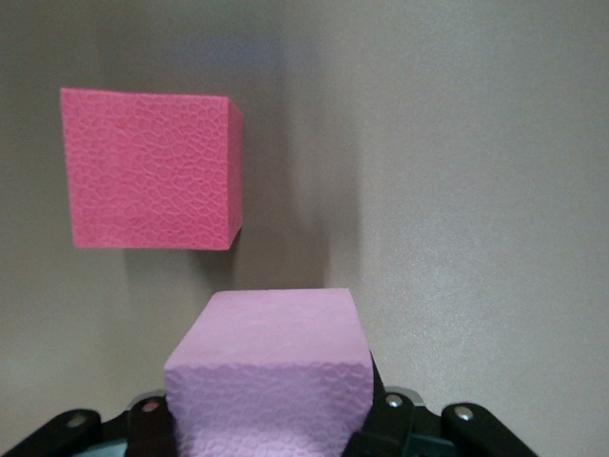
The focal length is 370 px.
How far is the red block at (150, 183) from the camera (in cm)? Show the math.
Physical size ≈ 5.8 cm
Edge pixels: (150, 248), (152, 94)
Size in pixels = √((152 - 150)² + (248 - 94)²) = 154 px
Distance = focal length · physical size / size in pixels = 370 · 5.8 / 154 = 13.9 cm
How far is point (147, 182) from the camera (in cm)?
13.9
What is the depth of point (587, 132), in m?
0.186
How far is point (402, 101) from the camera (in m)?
0.190
